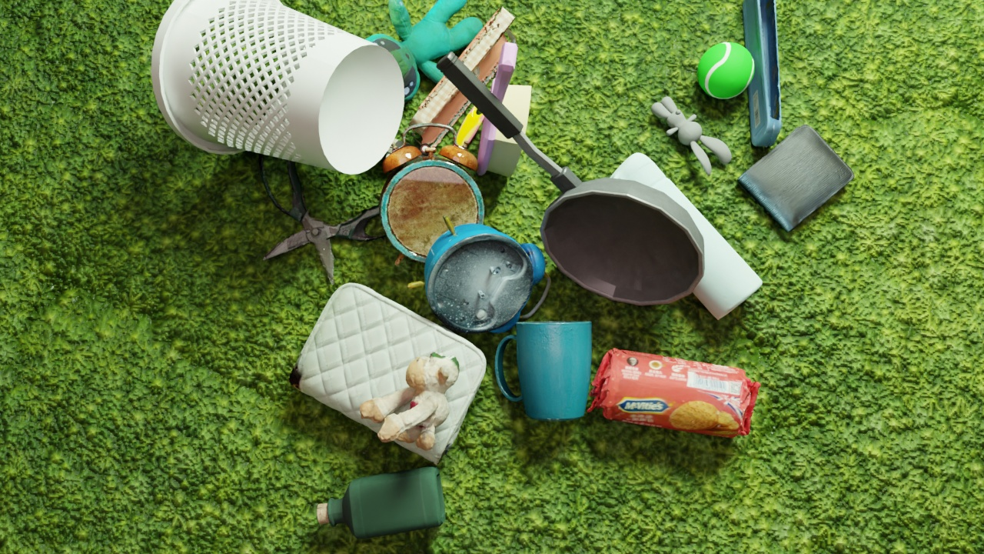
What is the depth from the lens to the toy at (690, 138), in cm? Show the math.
Opposite edges: (659, 101), (724, 165)
True span parallel to the image plane ~ 10.9 cm
Apparent span = sqrt((724 - 659)**2 + (165 - 101)**2) = 91 px
Focal length ~ 710 px
Distance = focal length * true span / apparent span = 710 * 10.9 / 91 = 85.0 cm
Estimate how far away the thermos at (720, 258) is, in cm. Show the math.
Opposite edges: (621, 164), (741, 303)
True span parallel to the image plane ~ 20.9 cm
Apparent span = sqrt((741 - 621)**2 + (303 - 164)**2) = 184 px
Distance = focal length * true span / apparent span = 710 * 20.9 / 184 = 80.6 cm
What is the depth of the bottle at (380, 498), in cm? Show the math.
Opposite edges: (316, 515), (443, 494)
True span parallel to the image plane ~ 13.6 cm
Apparent span = sqrt((443 - 316)**2 + (515 - 494)**2) = 129 px
Distance = focal length * true span / apparent span = 710 * 13.6 / 129 = 74.9 cm
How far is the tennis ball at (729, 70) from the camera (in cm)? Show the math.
Opposite edges: (697, 69), (754, 69)
True span parallel to the image plane ~ 6.9 cm
Apparent span = 754 - 697 = 57 px
Distance = focal length * true span / apparent span = 710 * 6.9 / 57 = 85.9 cm
